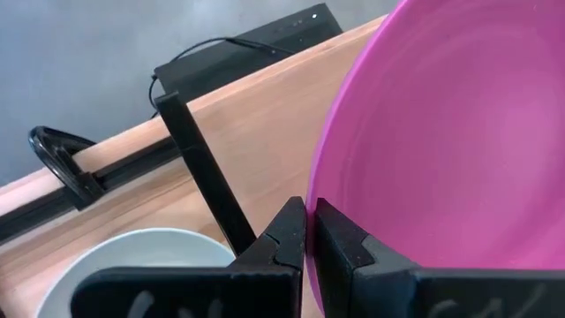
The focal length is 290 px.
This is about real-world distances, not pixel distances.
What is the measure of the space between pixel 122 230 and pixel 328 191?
24.1 centimetres

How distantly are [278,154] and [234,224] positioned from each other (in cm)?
5.0

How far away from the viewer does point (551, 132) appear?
0.482ft

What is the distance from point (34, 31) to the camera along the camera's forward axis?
1057 millimetres

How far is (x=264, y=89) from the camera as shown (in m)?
0.156

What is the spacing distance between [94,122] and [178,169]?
1.006 metres

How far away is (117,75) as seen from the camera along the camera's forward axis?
109.8 cm

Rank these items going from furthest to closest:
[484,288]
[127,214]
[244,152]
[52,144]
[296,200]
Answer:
[127,214] > [52,144] > [244,152] > [296,200] > [484,288]

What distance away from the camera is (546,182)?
0.157 m

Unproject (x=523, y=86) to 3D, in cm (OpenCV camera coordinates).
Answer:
(11.3, -3.6, 13.4)

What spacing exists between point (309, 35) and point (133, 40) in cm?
79.4

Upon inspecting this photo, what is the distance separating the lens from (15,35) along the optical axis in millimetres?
1045

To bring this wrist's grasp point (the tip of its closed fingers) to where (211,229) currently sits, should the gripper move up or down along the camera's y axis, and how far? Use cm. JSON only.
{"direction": "down", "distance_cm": 4.8}

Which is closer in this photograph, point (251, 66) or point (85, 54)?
point (251, 66)

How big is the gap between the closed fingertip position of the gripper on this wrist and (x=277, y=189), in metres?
0.043

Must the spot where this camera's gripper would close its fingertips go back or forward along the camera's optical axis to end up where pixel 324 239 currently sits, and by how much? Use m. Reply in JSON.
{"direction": "back", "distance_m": 0.030}

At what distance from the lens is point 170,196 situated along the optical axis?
0.280 metres

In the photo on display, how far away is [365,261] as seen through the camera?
61mm

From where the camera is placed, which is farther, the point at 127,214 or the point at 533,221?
the point at 127,214

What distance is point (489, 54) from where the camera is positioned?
0.124 meters

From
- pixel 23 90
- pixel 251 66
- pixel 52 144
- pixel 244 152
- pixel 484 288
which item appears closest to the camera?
pixel 484 288

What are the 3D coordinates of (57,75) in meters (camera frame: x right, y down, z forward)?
(-0.848, -0.322, 1.057)

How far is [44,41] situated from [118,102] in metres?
0.345

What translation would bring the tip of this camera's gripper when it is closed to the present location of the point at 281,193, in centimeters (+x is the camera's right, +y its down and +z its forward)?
(-1.2, -0.3, 4.0)

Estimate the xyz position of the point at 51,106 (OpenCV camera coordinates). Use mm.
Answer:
(-861, -204, 1045)

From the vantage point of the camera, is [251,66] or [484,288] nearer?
[484,288]

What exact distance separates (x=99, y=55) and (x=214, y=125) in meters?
1.226
